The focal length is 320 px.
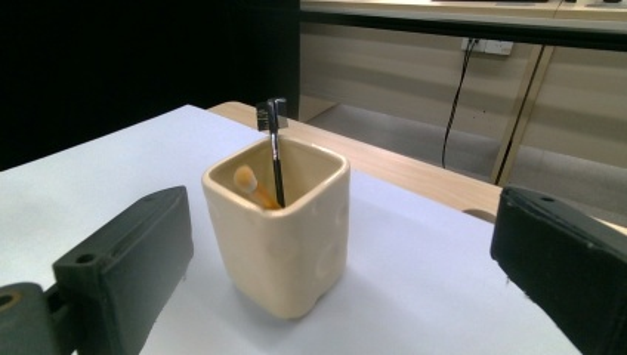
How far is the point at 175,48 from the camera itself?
1.115m

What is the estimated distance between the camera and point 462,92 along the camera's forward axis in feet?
4.244

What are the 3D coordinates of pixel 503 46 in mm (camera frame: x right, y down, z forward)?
(678, -464, 1128)

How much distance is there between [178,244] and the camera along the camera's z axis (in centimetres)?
8.4

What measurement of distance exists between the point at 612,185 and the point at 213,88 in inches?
66.98

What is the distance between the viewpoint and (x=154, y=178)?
416 millimetres

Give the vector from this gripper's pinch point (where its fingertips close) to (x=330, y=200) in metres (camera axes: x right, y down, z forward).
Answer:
(0.003, 0.007, 0.097)

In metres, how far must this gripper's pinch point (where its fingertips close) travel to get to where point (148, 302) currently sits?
0.065

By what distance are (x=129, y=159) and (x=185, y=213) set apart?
435 millimetres

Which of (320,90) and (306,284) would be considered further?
(320,90)

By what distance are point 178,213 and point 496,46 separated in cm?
135.1

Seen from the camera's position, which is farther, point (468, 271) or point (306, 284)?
point (468, 271)

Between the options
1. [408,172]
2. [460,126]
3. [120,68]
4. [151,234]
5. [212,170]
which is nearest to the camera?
[151,234]

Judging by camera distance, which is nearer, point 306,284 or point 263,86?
point 306,284

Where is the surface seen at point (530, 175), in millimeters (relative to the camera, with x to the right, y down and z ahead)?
(987, -10, 1442)

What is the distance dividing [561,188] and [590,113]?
0.402 metres

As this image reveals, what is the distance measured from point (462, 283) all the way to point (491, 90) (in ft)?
3.909

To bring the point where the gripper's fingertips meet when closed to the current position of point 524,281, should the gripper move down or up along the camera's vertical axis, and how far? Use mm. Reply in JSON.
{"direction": "down", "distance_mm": 18}

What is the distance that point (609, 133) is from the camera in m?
1.073

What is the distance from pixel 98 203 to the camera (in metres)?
0.375

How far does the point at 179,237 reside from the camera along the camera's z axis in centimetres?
8.5

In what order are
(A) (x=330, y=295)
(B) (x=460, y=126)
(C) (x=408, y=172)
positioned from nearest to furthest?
(A) (x=330, y=295)
(C) (x=408, y=172)
(B) (x=460, y=126)

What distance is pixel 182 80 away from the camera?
1167mm

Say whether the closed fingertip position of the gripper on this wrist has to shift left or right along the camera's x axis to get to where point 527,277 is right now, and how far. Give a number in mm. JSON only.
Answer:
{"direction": "right", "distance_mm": 45}

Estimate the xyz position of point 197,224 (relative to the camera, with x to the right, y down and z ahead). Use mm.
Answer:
(-122, 50, 341)

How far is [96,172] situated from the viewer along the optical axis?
431mm

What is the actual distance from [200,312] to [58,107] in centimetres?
98.0
